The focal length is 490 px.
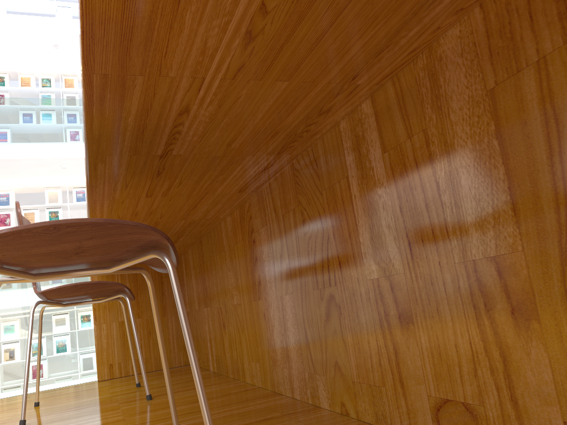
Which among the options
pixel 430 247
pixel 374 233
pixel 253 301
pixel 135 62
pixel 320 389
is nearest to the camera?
pixel 135 62

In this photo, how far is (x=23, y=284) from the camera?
2351 millimetres

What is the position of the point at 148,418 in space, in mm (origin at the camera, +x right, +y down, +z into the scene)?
(-347, 528, 1258)

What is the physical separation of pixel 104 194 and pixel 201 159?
317 millimetres

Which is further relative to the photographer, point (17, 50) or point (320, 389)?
point (17, 50)

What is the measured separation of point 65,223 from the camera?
27.2 inches

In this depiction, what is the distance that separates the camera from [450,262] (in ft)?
2.21

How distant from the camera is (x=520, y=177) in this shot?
556 mm

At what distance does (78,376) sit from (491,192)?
230cm

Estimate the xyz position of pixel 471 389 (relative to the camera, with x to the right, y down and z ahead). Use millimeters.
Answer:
(249, 235, 651)

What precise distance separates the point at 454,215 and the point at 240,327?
112cm

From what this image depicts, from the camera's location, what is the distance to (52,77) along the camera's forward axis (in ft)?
28.0

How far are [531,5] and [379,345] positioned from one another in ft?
1.86

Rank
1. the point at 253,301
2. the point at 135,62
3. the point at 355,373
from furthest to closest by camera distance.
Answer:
1. the point at 253,301
2. the point at 355,373
3. the point at 135,62

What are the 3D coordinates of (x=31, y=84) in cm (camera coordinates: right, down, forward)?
(-429, -218, 837)

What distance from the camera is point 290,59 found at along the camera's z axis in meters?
0.66

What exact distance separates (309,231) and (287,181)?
0.16m

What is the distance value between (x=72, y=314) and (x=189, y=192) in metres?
1.48

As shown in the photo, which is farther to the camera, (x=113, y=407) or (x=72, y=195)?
(x=72, y=195)

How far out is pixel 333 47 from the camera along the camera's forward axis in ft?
2.12

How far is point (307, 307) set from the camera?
3.70ft

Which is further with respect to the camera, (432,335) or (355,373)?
(355,373)

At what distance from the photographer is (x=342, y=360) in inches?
38.8
